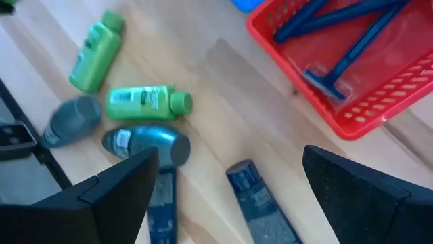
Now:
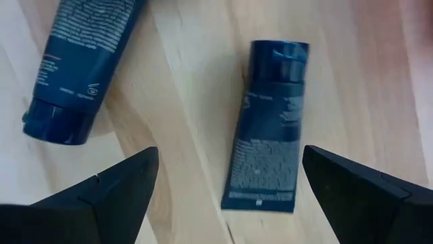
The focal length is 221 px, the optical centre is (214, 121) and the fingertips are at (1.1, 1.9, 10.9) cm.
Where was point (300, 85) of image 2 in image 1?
[256, 184]
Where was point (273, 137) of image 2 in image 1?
[260, 215]
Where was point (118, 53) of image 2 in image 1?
[174, 201]
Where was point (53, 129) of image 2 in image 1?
out of view
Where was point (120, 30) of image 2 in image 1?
[171, 190]
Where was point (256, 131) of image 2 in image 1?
[251, 215]
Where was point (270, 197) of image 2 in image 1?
out of view
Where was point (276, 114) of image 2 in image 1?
[253, 205]
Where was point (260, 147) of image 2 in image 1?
[257, 222]
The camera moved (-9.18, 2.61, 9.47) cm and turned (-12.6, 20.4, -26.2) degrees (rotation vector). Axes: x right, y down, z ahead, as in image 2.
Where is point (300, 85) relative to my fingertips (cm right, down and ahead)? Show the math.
Same point in image 1: (256, 184)
Lens distortion: small
Without the rotation = (256, 184) rotated by (12.6, -20.4, 26.2) degrees = (158, 129)
Shift in x = 158 - 300 = -142 px
Pixels from centre = 158 - 214 = -56 px
Depth = (focal length * move right - pixels from centre * move ahead) / shift = (221 * (-9.18) - (-56) * 9.47) / (-142) = (-2028.78 - (-530.32)) / (-142) = -1498.46 / (-142) = 10.6 cm
Right of the camera = (x - centre x) * depth / focal length = (300 - 214) * 10.6 / 221 = 4.1 cm
Down from the camera = (y - centre y) * depth / focal length = (85 - 121) * 10.6 / 221 = -1.7 cm
Offset = (right, down, depth) - fingertips = (4.1, -1.7, 10.6) - (1.1, 1.9, 10.9) = (3.0, -3.6, -0.3) cm
Would the fingertips close on that exact spot? no
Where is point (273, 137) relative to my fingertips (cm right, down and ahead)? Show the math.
Same point in image 1: (260, 215)
Lens distortion: small
Without the rotation = (260, 215) rotated by (12.6, -20.4, 26.2) degrees = (149, 157)
Shift in x = 149 - 273 = -124 px
Pixels from centre = 149 - 214 = -65 px
Depth = (focal length * move right - pixels from centre * move ahead) / shift = (221 * (-9.18) - (-65) * 9.47) / (-124) = (-2028.78 - (-615.55)) / (-124) = -1413.23 / (-124) = 11.4 cm
Right of the camera = (x - centre x) * depth / focal length = (273 - 214) * 11.4 / 221 = 3.0 cm
Down from the camera = (y - centre y) * depth / focal length = (137 - 121) * 11.4 / 221 = 0.8 cm
Offset = (right, down, depth) - fingertips = (3.0, 0.8, 11.4) - (1.1, 1.9, 10.9) = (1.9, -1.1, 0.5) cm
Would the fingertips close on that exact spot? maybe
